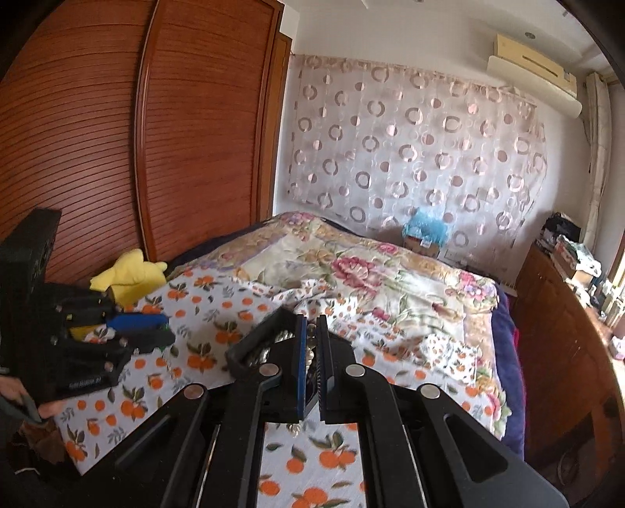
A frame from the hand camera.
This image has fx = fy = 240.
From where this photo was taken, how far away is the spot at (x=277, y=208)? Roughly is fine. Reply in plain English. Measured from the camera, the spot at (x=277, y=208) is 8ft away.
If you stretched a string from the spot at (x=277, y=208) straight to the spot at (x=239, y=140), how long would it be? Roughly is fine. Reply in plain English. The real-world distance between the spot at (x=277, y=208) and the spot at (x=239, y=140) is approximately 5ft.
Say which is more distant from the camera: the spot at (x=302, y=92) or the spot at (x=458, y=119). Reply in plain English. Of the spot at (x=302, y=92) and the spot at (x=458, y=119), the more remote from the camera is the spot at (x=302, y=92).
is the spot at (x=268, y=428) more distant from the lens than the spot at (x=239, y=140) no
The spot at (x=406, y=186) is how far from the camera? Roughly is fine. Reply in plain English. Measured from the camera, the spot at (x=406, y=186) is 6ft away.
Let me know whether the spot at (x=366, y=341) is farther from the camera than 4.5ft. no
